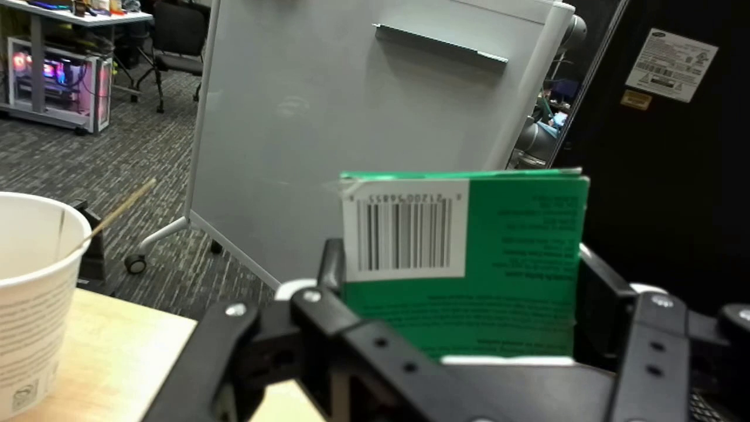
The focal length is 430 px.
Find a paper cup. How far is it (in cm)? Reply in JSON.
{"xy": [33, 328], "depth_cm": 22.0}
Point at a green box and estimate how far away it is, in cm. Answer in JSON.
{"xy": [522, 235], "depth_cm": 14.5}
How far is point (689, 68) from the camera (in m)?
0.568
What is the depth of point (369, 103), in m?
1.214
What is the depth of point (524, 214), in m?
0.144
